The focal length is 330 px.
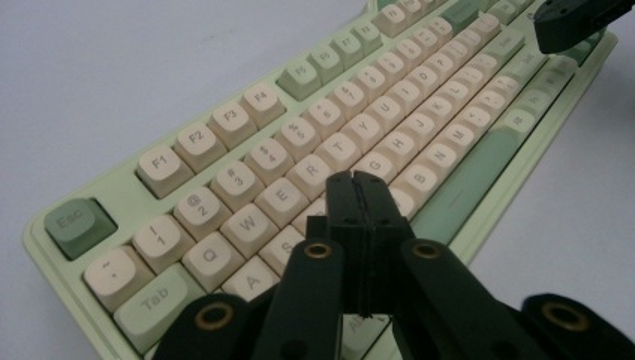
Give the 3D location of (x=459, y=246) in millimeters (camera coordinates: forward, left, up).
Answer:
(142, -62, -29)

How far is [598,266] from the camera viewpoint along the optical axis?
0.541 ft

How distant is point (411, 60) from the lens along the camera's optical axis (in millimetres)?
194

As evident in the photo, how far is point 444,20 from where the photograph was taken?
217 millimetres

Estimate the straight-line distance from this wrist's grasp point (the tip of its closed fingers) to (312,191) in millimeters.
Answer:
35

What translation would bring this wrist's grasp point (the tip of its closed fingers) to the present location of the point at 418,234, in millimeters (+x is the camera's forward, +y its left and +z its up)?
(26, -34, -16)

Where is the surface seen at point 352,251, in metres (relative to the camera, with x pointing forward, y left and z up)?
(0.076, -0.008, -0.016)

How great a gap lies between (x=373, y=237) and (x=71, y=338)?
0.459 feet

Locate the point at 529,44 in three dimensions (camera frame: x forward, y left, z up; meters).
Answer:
(0.222, -0.146, 0.094)

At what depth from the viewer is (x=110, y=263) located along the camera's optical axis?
117 mm

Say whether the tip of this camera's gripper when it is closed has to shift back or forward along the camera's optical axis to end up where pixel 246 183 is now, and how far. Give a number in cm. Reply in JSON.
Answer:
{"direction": "forward", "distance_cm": 2.7}

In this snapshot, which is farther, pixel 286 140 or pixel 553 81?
pixel 553 81

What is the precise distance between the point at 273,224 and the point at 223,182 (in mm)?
28

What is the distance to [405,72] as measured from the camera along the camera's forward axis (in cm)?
19.3

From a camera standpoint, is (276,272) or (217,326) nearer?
(217,326)

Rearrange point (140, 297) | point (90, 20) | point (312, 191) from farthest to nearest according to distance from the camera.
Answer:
point (90, 20) > point (312, 191) > point (140, 297)

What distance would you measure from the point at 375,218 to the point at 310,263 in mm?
20

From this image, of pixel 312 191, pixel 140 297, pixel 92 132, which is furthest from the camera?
pixel 92 132

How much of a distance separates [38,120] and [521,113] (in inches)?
11.18

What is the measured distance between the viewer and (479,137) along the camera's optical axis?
174 mm

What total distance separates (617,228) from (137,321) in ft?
0.779

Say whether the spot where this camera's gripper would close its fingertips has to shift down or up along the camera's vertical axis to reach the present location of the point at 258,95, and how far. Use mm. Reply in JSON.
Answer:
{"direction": "up", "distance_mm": 50}

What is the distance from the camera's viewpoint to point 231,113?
6.10 inches

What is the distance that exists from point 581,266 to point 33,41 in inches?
14.75

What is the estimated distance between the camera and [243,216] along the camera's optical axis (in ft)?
0.441

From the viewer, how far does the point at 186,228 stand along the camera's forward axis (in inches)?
5.22
